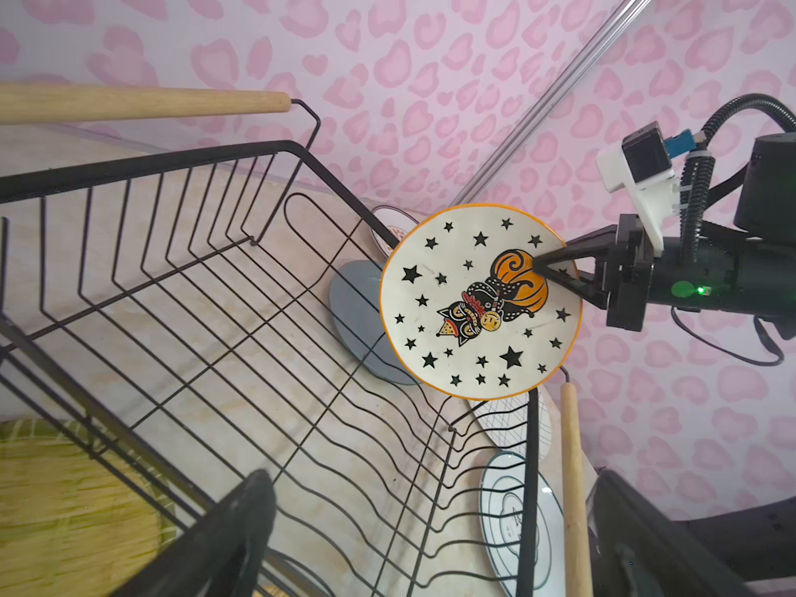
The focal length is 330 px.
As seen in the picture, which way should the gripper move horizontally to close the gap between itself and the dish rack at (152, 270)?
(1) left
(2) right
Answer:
1
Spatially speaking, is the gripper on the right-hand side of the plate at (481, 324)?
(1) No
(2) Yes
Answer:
1
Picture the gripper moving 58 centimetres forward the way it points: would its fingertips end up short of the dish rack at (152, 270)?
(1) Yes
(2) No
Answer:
2
